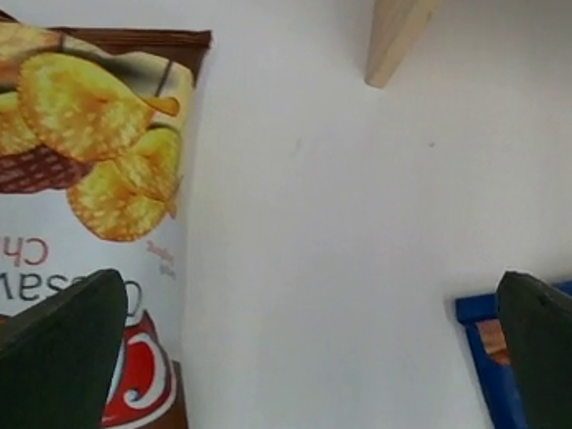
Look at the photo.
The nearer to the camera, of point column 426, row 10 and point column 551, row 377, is point column 551, row 377.
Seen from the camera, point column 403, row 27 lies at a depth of 41.3 cm.
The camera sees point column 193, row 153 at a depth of 43.4 cm.
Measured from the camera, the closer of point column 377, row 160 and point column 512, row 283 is point column 512, row 283.
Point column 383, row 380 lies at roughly 40.5 cm from the camera.
